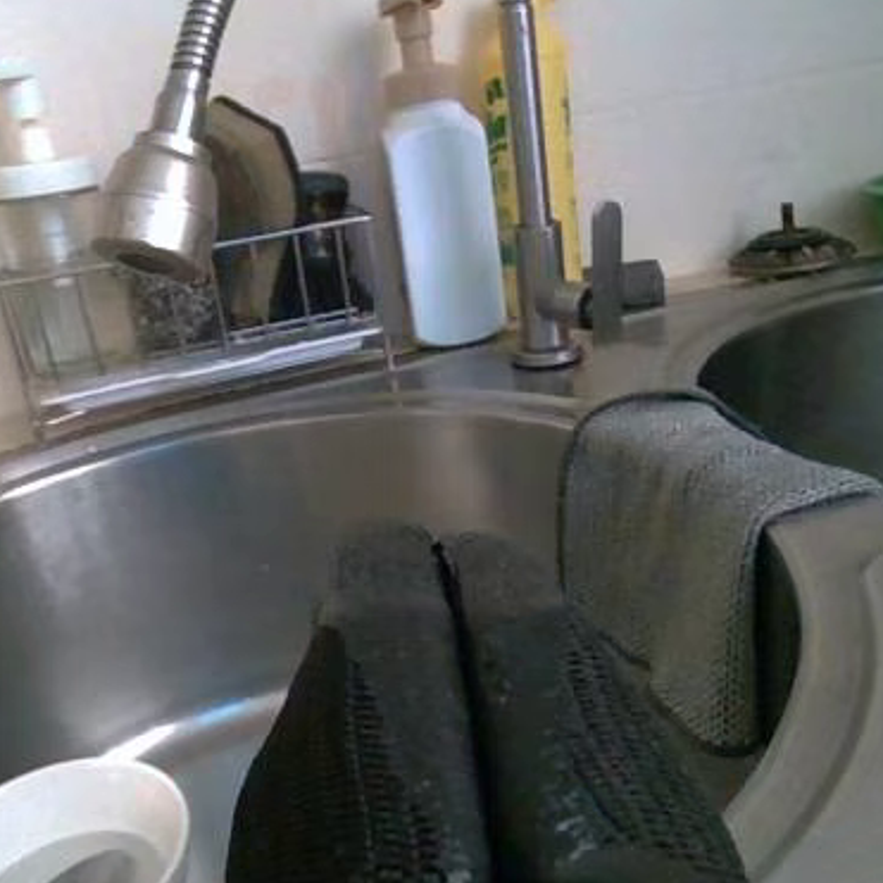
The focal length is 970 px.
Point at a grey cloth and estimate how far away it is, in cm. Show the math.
Location: (674, 493)
Opposite edges: (635, 659), (746, 432)
Size in the image = √((746 - 635)² + (659 - 432)²) = 253 px
Real size ≈ 9.6 cm
Distance from the camera = focal length · real size / size in the image = 970 · 9.6 / 253 = 36.8 cm
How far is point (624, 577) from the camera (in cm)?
37.4
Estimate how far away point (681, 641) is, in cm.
33.4
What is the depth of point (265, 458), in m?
0.482
